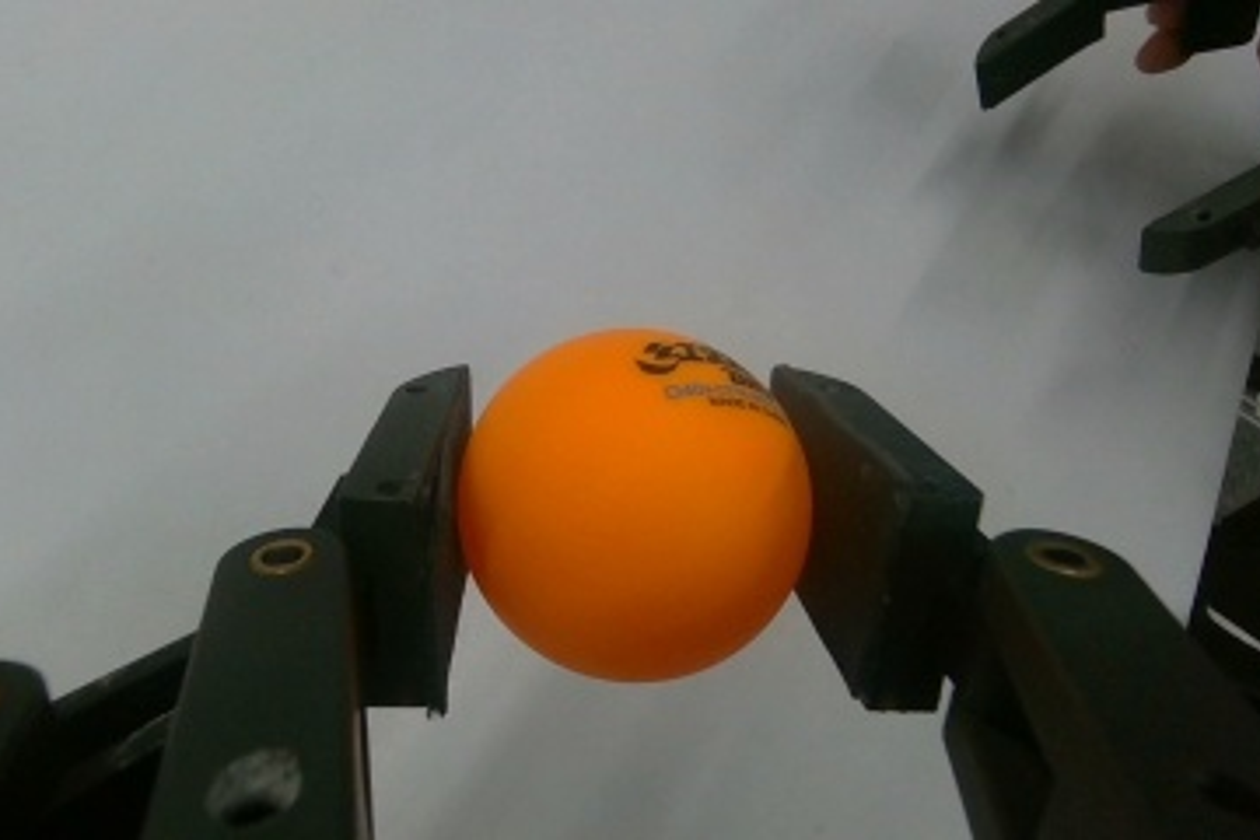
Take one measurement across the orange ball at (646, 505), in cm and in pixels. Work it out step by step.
True size ≈ 4.0 cm
Edges: (460, 505), (810, 505)
Size in pixels = 810 - 460 = 350 px
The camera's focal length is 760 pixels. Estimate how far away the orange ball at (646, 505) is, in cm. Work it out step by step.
Depth = focal length · true size / size in pixels = 760 · 4.0 / 350 = 8.7 cm
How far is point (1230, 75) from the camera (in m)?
0.320
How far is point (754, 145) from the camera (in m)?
0.263
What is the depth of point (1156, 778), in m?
0.049
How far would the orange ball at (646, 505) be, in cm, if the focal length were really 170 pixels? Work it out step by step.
Depth = focal length · true size / size in pixels = 170 · 4.0 / 350 = 1.9 cm
